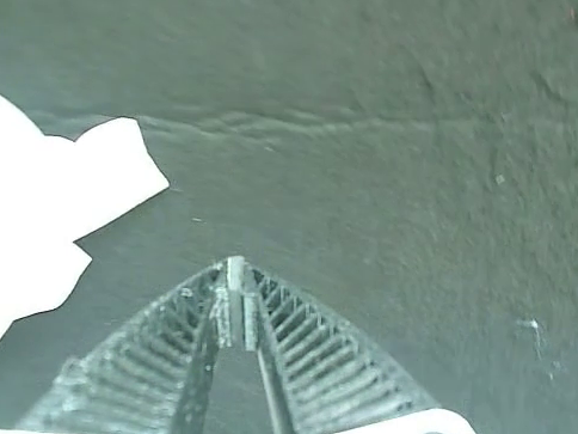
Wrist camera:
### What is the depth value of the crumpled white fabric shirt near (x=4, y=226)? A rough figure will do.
Roughly 25 cm

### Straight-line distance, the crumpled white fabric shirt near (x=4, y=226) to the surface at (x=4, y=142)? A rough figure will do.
Roughly 4 cm

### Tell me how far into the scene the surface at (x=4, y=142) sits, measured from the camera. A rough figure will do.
Roughly 24 cm

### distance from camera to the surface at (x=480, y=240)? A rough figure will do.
Roughly 26 cm

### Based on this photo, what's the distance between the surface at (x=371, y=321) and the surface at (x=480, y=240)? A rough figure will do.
Roughly 7 cm

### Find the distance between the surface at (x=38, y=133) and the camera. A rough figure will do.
Roughly 24 cm

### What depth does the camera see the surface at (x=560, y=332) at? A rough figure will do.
Roughly 27 cm

